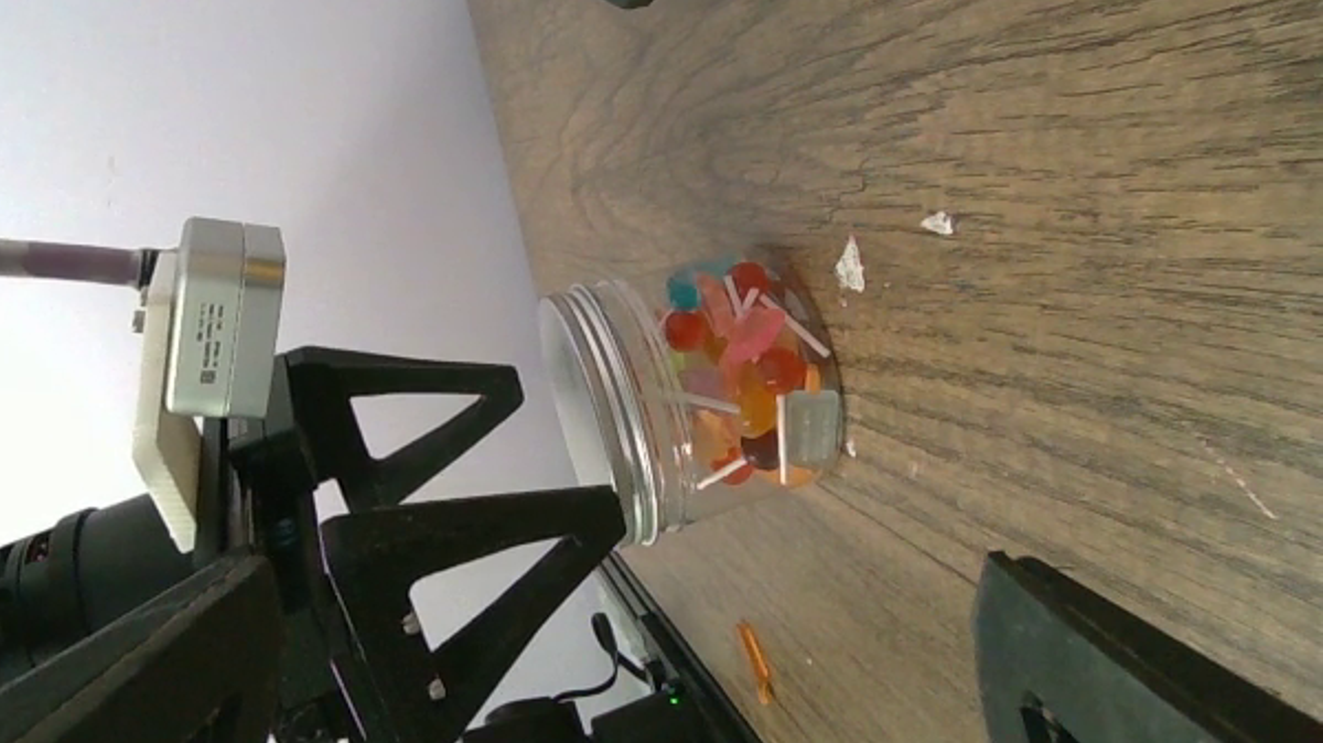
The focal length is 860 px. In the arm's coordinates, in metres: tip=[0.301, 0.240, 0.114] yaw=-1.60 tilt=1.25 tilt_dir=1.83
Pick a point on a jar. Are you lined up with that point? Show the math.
Jar: at (693, 373)
Going straight down, the gripper lands at: (1315, 387)
Error right in the picture: about -0.113 m
Error up in the picture: about -0.092 m
Picture right, in the arm's axes = (cos(yaw), sin(yaw)) = (cos(-1.60), sin(-1.60)) = (-0.029, -1.000)
Picture up, in the arm's axes = (-sin(yaw), cos(yaw)) = (1.000, -0.029)
Move = error right * picture right + error up * picture up = -0.113 * (-0.029, -1.000) + (-0.092) * (1.000, -0.029) = (-0.089, 0.116) m
Target = tip + move = (0.301, 0.240) + (-0.089, 0.116) = (0.212, 0.356) m
Distance to move = sqrt((-0.089)^2 + 0.116^2) = 0.146 m
Lined up (within 0.02 m)? 0.146 >= 0.02, so no
